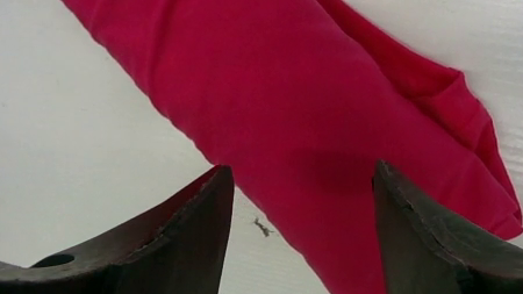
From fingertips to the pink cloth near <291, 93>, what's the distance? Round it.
2 in

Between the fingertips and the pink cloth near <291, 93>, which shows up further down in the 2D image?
the fingertips

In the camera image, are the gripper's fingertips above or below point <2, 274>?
above

